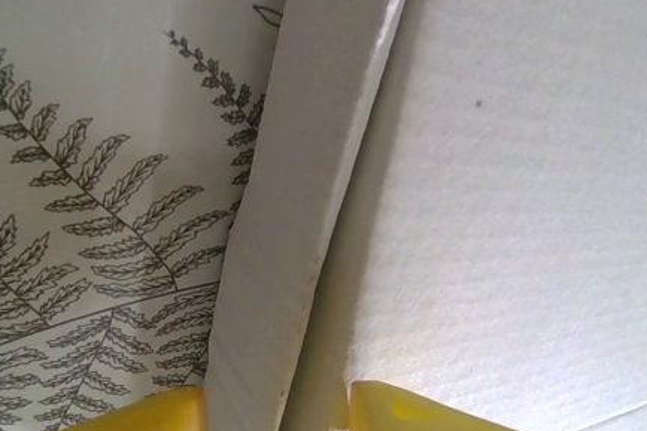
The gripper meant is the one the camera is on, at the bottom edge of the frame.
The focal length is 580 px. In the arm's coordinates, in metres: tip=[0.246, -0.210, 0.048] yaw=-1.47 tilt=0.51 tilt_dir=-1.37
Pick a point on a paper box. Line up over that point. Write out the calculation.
Paper box: at (529, 270)
Spot straight below the gripper: (240, 363)
Error right in the picture: about 0.057 m
Error up in the picture: about 0.009 m
Picture right, in the arm's axes = (cos(yaw), sin(yaw)) = (cos(-1.47), sin(-1.47)) = (0.101, -0.995)
Picture up, in the arm's axes = (-sin(yaw), cos(yaw)) = (0.995, 0.101)
Move = error right * picture right + error up * picture up = 0.057 * (0.101, -0.995) + 0.009 * (0.995, 0.101) = (0.015, -0.056) m
Target = tip + move = (0.246, -0.210) + (0.015, -0.056) = (0.261, -0.266) m
Distance to move = sqrt(0.015^2 + (-0.056)^2) = 0.058 m
Lined up before the move (within 0.02 m)? 0.058 >= 0.02, so no
